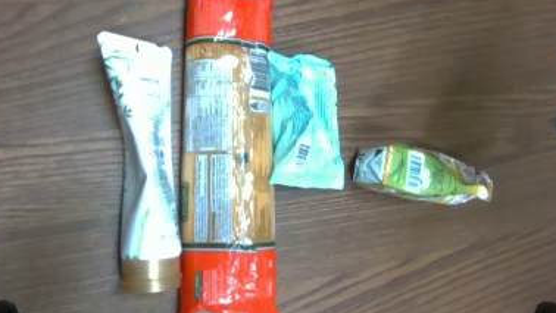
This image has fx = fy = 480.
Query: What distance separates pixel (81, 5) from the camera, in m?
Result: 0.423 m
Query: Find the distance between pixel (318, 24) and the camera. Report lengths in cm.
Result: 49.8 cm
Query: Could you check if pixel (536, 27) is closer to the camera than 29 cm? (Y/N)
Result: N
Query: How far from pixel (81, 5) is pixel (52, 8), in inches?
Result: 1.0 in
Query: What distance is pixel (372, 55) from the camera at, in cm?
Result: 51.4 cm
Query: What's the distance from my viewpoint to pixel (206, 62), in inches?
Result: 16.5 in
